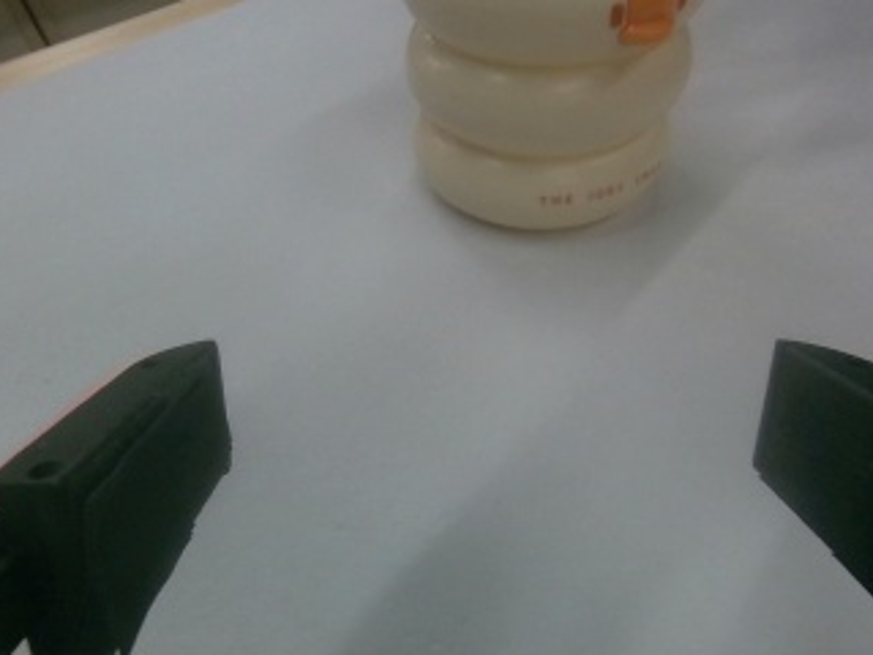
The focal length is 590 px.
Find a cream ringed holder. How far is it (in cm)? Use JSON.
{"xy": [546, 110], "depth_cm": 18.4}
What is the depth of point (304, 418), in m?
0.180
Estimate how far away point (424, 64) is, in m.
0.201
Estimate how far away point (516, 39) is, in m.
0.169
